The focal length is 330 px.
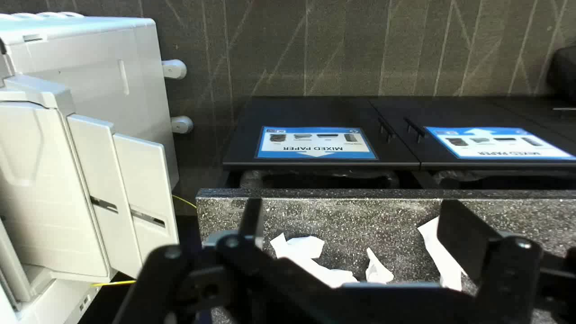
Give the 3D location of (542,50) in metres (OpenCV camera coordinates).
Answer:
(0.941, -0.423, 1.228)

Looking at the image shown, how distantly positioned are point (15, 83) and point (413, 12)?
1.193 metres

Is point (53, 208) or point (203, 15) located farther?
point (203, 15)

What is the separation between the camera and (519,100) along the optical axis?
125.6cm

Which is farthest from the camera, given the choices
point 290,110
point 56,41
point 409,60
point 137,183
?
point 409,60

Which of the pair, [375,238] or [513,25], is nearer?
[375,238]

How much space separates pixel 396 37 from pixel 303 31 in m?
0.350

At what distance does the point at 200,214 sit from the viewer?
600 millimetres

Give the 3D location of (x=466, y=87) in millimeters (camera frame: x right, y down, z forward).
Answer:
(702, -303, 1310)

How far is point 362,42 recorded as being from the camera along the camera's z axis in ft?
4.124

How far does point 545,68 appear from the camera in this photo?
125.7cm

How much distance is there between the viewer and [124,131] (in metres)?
1.002

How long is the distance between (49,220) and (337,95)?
1049 mm

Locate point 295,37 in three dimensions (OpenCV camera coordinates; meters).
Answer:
(0.023, -0.483, 1.260)

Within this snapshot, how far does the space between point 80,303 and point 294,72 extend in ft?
3.353

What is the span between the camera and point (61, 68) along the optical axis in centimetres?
71.3

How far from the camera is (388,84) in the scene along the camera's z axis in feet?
4.333

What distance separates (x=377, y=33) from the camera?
4.074 feet

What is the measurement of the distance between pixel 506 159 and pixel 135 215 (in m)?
0.805

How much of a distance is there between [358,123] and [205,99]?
68.9 centimetres

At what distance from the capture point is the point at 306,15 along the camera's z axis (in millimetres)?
1226

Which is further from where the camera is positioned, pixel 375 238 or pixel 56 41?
pixel 56 41

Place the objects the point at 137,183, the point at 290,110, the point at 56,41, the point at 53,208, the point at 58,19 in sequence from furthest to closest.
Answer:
the point at 290,110 → the point at 58,19 → the point at 56,41 → the point at 53,208 → the point at 137,183
